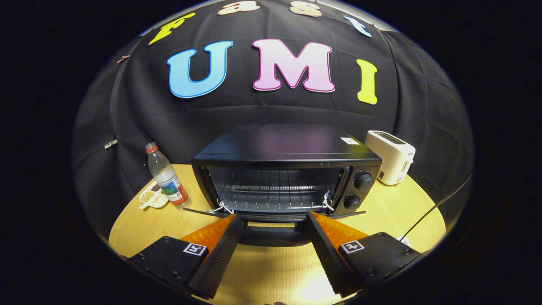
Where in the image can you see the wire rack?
(271, 190)

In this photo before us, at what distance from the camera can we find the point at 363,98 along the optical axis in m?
0.539

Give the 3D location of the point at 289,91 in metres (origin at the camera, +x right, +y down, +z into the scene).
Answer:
(0.063, -0.305, 0.518)

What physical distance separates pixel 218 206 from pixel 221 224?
179 millimetres

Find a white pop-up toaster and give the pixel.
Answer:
(392, 157)

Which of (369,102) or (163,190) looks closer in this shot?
(163,190)

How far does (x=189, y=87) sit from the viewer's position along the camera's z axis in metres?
0.453

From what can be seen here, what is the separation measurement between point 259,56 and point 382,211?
30.67 inches

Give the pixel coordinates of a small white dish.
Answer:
(153, 198)

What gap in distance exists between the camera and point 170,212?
265 mm

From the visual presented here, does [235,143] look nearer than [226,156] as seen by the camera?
No

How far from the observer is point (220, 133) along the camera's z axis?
1.906ft

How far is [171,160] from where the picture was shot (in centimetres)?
61.8

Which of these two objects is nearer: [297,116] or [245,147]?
[245,147]

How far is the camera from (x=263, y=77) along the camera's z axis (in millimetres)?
478

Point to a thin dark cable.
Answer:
(420,220)

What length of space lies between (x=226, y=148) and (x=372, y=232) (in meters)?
0.410

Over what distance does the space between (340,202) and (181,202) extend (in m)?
0.389

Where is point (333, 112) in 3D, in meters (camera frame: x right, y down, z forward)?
(0.276, -0.226, 0.574)

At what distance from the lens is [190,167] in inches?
20.00

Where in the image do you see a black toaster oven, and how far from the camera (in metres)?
[288, 148], 0.238 metres

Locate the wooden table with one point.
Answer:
[389, 212]

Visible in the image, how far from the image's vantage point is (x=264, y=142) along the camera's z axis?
271 mm
